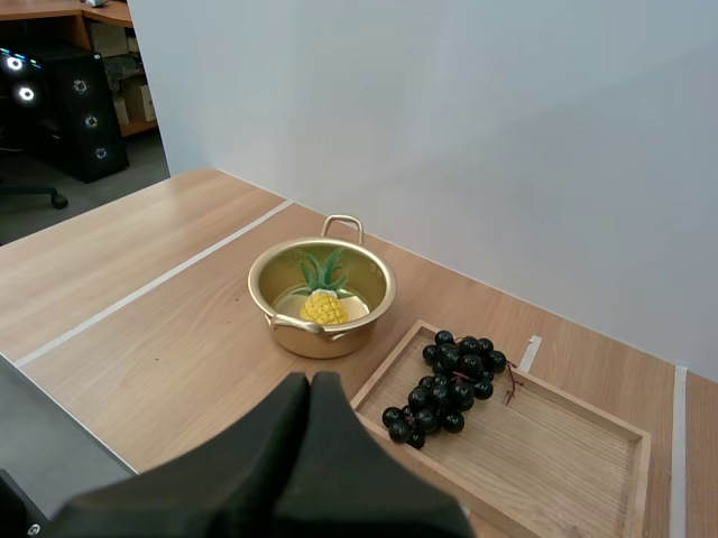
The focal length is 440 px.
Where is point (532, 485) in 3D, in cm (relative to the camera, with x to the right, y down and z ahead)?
(15.1, 19.2, 38.7)

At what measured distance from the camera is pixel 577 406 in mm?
447

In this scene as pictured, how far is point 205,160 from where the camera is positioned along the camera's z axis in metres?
0.838

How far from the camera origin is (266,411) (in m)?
0.088

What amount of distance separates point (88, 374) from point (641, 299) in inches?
24.70

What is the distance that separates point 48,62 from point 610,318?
2.271 m

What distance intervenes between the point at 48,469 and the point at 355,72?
3.915 ft

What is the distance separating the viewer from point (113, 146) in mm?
2185

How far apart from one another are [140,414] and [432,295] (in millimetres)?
373

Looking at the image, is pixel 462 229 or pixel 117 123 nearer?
pixel 462 229

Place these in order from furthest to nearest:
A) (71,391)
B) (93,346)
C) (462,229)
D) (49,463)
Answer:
(49,463)
(462,229)
(93,346)
(71,391)

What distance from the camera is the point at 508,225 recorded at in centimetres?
56.1

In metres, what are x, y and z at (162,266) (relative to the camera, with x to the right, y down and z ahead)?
(-0.279, -0.009, 0.597)

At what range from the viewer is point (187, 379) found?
1.493 ft

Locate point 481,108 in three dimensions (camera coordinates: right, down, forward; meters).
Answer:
(0.137, -0.192, 0.503)

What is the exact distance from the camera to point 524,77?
1.514 ft

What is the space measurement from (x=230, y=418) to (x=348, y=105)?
0.428 m

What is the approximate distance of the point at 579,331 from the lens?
567 mm

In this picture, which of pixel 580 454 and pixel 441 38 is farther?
pixel 441 38

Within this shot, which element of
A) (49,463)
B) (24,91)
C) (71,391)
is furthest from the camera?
(24,91)

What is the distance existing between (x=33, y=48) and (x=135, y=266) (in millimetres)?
2020

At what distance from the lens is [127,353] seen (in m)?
0.474

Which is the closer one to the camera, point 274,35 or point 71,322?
point 71,322
